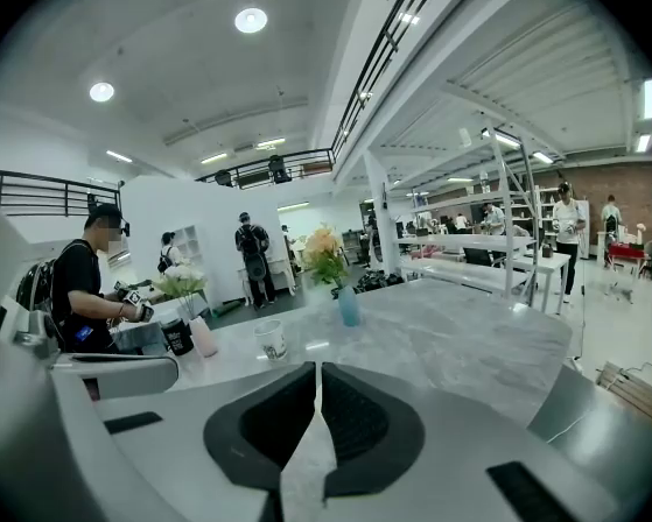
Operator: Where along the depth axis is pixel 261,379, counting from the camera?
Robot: about 0.32 m
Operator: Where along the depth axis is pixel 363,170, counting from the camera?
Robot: about 4.10 m
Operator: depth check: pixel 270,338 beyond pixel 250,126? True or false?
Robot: false
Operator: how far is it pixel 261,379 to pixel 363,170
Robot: about 4.64 m
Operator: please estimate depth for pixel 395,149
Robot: about 3.25 m
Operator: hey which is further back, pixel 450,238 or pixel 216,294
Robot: pixel 216,294
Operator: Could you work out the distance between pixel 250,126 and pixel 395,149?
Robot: about 4.61 m
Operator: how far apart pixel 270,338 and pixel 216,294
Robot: about 3.61 m
